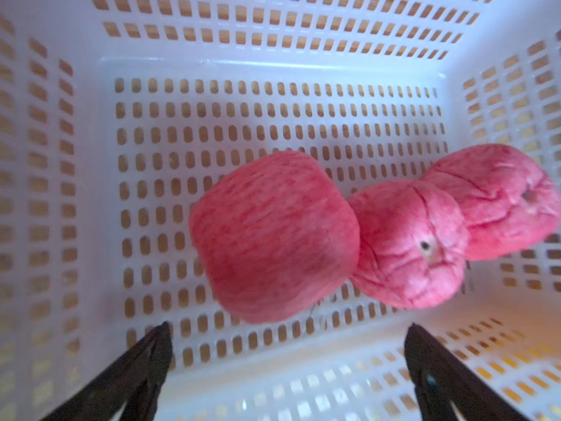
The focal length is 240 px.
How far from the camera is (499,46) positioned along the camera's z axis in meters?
0.174

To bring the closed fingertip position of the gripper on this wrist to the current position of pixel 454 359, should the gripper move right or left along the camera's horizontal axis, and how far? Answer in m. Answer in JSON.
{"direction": "right", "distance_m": 0.052}

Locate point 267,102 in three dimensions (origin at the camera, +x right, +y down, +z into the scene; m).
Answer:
(-0.009, -0.074, 0.170)

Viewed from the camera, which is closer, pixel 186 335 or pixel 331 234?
pixel 331 234

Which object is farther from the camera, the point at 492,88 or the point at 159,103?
the point at 492,88

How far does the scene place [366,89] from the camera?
0.623 feet

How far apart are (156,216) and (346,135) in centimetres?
14.4

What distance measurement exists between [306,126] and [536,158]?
17.0 centimetres

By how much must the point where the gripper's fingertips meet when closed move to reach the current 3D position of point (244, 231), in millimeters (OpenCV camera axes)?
(-18, -40, 3)

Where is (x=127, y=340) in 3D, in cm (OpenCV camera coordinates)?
(-8.7, 6.9, 13.9)

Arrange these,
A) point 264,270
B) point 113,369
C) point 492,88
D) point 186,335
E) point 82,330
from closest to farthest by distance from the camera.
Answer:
point 113,369, point 264,270, point 82,330, point 186,335, point 492,88

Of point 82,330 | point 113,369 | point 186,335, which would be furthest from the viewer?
point 186,335

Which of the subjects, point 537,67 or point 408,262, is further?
point 537,67

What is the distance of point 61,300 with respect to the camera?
0.115 meters

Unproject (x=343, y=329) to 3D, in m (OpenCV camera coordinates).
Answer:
(0.045, 0.079, 0.168)

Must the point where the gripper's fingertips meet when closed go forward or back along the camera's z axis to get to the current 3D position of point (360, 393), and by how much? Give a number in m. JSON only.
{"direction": "forward", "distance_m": 0.040}

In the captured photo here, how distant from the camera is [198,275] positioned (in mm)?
150

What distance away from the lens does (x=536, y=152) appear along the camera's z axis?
0.540 ft

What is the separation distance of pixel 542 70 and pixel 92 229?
0.310 meters

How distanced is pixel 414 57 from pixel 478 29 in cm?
4.5

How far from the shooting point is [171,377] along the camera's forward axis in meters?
0.144

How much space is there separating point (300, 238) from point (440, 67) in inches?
8.10

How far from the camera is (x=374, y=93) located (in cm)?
19.1

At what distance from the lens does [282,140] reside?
17.0 centimetres

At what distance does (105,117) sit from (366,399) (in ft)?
0.712

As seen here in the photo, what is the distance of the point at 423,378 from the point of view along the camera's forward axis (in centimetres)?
8.4

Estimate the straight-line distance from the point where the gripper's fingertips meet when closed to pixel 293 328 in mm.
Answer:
69
